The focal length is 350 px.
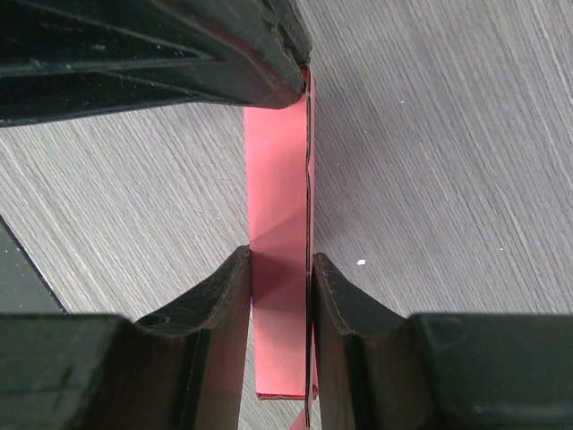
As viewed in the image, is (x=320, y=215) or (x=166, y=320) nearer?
(x=166, y=320)

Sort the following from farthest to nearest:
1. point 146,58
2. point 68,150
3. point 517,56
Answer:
1. point 68,150
2. point 517,56
3. point 146,58

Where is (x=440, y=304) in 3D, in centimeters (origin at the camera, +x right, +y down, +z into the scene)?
(9.5, 5.6, 21.8)

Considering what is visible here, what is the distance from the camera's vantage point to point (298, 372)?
13.9 cm

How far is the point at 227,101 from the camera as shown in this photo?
0.09 meters

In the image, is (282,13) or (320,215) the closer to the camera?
(282,13)

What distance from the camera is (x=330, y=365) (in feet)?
0.23

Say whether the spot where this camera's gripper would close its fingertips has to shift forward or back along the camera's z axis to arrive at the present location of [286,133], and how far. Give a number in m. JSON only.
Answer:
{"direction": "back", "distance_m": 0.030}

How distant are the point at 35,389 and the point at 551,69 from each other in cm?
24.4

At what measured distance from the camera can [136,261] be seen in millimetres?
223

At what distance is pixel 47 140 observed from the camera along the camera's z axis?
0.21 meters

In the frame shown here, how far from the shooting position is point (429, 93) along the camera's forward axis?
192 millimetres

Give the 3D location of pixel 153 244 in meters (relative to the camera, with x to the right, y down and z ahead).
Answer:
(-0.084, 0.018, 0.219)

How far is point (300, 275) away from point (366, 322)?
56 mm

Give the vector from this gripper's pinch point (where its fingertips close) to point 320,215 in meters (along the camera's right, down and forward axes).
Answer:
(0.022, -0.017, 0.060)

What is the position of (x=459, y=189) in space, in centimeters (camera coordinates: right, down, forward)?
(9.9, -1.5, 20.2)

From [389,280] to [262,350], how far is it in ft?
0.35

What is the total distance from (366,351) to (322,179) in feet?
0.53

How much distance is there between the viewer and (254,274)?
0.13 metres

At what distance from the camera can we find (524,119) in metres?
0.19

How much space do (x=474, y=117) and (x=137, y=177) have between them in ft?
0.65

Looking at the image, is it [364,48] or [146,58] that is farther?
[364,48]

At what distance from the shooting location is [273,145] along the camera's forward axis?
12.1 centimetres

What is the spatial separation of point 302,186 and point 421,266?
4.92 inches

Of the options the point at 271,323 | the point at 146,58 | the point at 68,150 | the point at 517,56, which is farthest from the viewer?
the point at 68,150

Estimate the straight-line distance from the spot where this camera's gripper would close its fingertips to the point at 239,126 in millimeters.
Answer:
89

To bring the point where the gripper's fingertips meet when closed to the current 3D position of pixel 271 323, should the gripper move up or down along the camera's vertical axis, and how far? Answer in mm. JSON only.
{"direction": "down", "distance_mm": 24}
